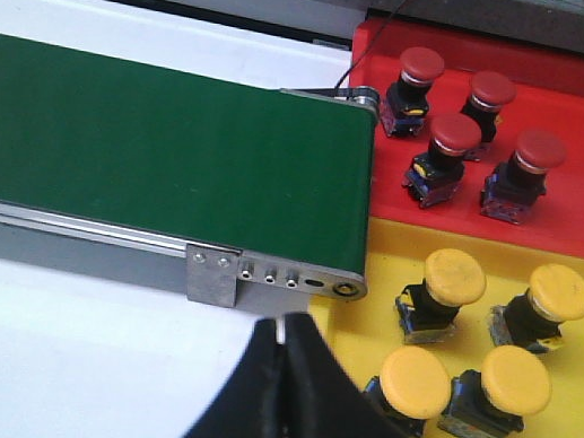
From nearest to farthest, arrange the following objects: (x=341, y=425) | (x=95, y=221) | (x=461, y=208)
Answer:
(x=341, y=425), (x=95, y=221), (x=461, y=208)

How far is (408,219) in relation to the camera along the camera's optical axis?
1.382ft

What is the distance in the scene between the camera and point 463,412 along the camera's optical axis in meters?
0.335

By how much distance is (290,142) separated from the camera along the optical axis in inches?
15.62

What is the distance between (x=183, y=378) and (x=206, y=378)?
0.014m

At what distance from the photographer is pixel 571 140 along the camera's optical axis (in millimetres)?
545

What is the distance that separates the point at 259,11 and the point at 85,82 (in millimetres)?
241

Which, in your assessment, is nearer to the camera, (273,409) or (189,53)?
(273,409)

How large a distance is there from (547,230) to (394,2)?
0.820 feet

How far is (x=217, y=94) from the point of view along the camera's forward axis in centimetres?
41.5

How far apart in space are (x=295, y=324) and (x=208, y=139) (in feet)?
0.972

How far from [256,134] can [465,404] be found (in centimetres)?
22.1

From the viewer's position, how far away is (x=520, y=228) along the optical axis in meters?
0.468

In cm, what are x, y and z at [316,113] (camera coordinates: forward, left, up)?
(41.8, -1.9, 8.0)

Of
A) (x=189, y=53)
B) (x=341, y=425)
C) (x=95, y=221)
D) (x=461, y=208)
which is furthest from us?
(x=189, y=53)

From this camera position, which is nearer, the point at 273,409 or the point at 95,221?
the point at 273,409

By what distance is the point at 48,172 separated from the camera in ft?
1.150

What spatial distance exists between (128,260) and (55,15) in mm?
305

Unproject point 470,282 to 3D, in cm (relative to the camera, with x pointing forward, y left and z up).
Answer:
(34.1, -10.8, -3.8)

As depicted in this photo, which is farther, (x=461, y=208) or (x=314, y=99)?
(x=461, y=208)

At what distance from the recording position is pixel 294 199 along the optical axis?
36.8 centimetres

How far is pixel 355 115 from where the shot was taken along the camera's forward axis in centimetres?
42.2

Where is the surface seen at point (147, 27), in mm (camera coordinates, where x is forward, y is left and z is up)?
(562, 147, 195)
